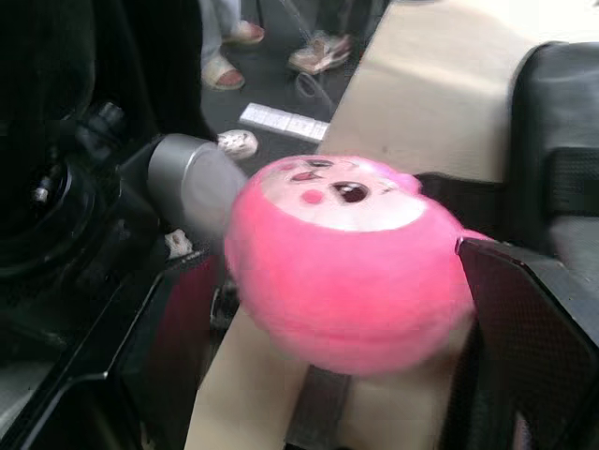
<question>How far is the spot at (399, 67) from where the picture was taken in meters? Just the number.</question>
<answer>0.239</answer>
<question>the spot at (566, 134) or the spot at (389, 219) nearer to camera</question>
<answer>spot at (389, 219)</answer>
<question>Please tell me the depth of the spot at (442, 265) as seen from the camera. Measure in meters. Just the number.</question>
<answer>0.101</answer>
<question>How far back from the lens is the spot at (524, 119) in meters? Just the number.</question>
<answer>0.175</answer>
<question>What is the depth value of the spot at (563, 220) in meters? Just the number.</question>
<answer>0.133</answer>
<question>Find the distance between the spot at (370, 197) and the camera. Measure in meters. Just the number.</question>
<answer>0.115</answer>
